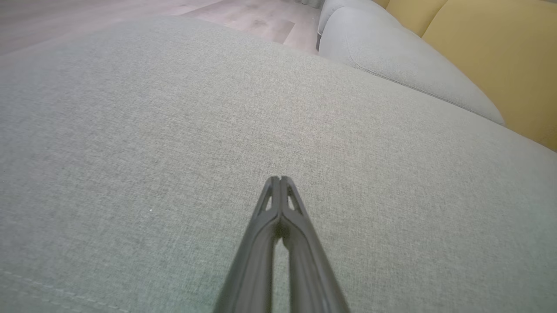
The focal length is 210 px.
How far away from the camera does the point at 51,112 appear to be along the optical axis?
164mm

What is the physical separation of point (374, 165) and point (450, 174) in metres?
0.096

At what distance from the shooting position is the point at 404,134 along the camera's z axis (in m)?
0.254

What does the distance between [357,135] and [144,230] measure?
21.0 centimetres

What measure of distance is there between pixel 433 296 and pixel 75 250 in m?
0.233

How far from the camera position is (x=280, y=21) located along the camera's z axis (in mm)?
2005

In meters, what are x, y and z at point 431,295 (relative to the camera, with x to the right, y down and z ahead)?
(0.110, 0.093, 0.146)

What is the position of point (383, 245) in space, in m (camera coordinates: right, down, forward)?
(0.079, 0.061, 0.159)

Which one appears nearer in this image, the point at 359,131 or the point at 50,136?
the point at 50,136

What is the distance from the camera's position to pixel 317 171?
0.610ft

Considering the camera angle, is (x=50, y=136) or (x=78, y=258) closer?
(x=78, y=258)

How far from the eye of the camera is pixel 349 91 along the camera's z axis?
299 millimetres

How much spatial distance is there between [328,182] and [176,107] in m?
0.155

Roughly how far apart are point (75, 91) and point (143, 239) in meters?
0.162

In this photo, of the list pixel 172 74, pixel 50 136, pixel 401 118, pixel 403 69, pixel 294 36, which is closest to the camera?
pixel 50 136

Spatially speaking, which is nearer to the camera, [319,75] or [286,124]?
[286,124]

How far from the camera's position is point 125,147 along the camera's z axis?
16.0cm

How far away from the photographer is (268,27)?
1745 millimetres

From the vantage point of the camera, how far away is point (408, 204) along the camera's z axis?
0.613ft

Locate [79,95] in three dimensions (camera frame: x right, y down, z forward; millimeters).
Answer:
(-178, -63, 182)

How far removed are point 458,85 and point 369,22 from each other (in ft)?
1.761

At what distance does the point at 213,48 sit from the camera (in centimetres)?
29.9

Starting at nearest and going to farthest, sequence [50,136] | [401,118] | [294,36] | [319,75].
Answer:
[50,136], [401,118], [319,75], [294,36]
